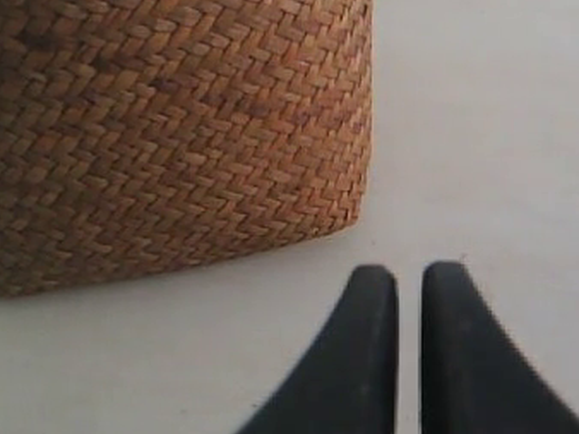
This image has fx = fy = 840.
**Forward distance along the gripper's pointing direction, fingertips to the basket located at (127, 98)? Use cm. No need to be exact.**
16 centimeters or so.

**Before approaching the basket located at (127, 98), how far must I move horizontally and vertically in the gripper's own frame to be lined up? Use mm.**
Move 93 millimeters to the left and 26 millimeters down.

